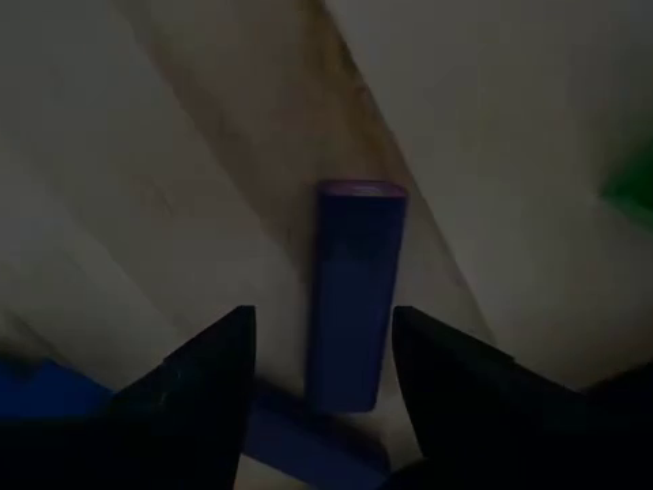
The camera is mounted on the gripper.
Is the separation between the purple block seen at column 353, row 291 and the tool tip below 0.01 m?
no
